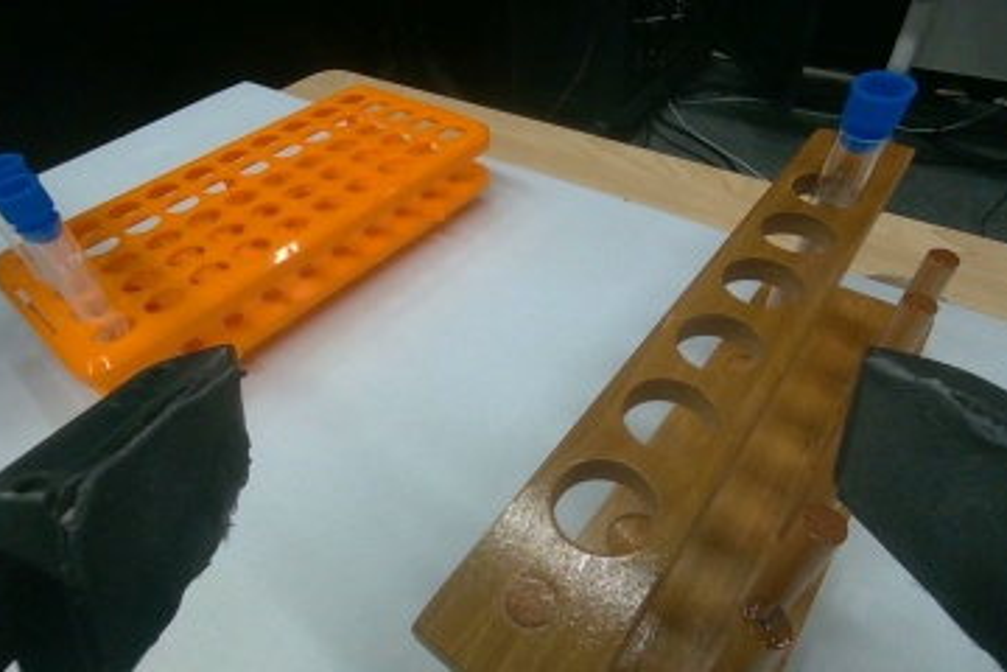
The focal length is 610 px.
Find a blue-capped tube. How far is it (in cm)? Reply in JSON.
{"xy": [885, 91], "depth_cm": 18.1}
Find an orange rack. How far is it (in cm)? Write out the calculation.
Position in the image: (225, 245)
Edges: (46, 340), (486, 132)
Apparent size = √((486 − 46)² + (340 − 132)²) = 487 px
True size ≈ 23.8 cm
Depth = focal length × true size / apparent size = 610 × 23.8 / 487 = 29.8 cm
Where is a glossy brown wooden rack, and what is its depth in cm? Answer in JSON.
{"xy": [748, 497], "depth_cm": 20.6}
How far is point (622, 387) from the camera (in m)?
0.155
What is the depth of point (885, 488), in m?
0.077
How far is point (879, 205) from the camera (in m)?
0.203
